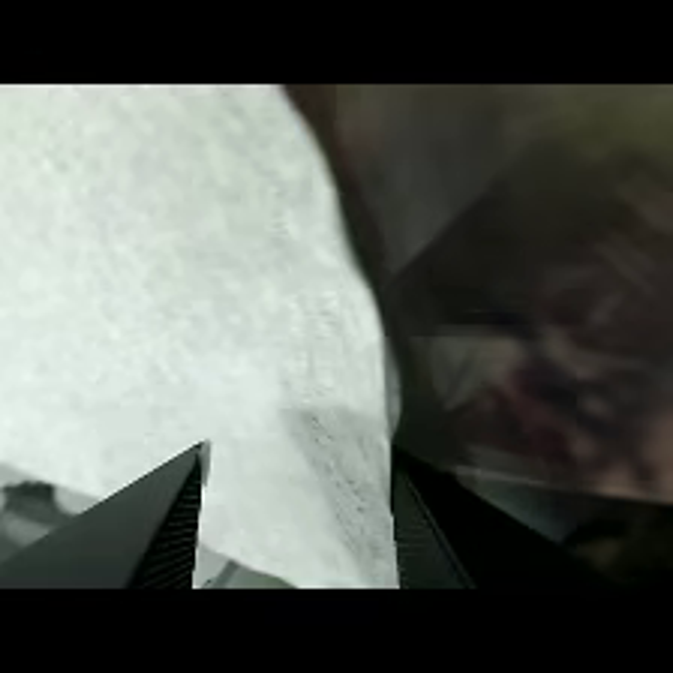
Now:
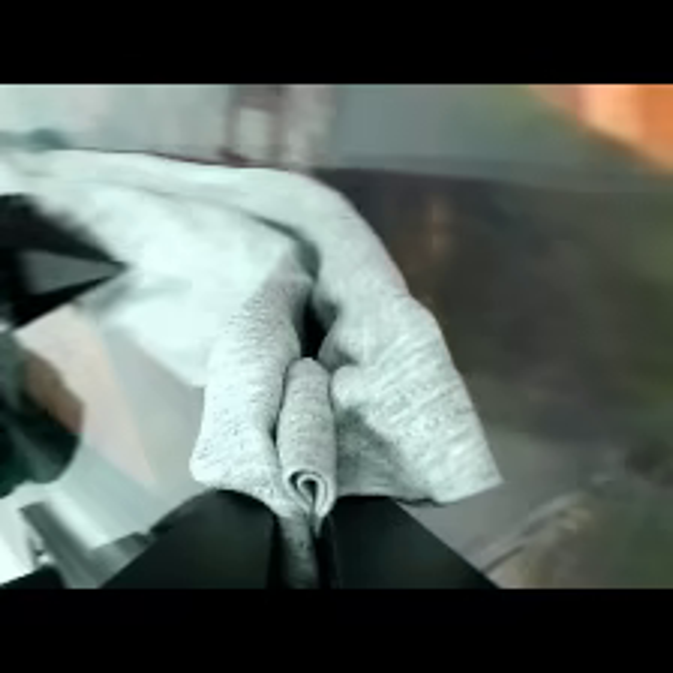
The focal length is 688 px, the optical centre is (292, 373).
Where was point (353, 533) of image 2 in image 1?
on the gripper
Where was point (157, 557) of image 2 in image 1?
on the gripper
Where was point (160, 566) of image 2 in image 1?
on the gripper
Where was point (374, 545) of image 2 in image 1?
on the gripper
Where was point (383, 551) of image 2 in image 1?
on the gripper
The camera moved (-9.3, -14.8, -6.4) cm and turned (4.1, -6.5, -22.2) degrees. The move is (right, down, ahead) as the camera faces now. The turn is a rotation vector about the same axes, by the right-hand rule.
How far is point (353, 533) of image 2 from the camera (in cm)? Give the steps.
Same point in image 1: it moves with the camera, so can't triangulate
Depth by eye ≈ 14.2 cm
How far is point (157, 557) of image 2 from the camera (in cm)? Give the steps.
Same point in image 1: it moves with the camera, so can't triangulate
Depth by eye ≈ 13.2 cm
